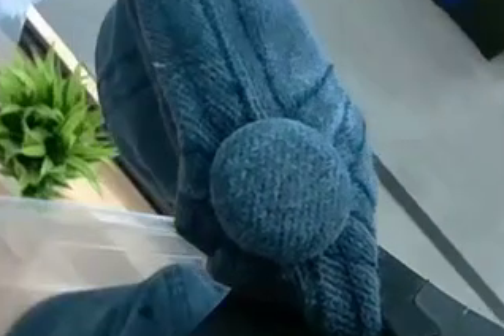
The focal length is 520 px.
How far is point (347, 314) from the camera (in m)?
0.069
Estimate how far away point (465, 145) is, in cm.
219.4
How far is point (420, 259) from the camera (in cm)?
181.8
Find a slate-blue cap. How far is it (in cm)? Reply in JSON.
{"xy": [244, 148], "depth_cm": 7.1}
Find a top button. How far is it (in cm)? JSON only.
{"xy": [278, 173], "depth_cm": 7.1}
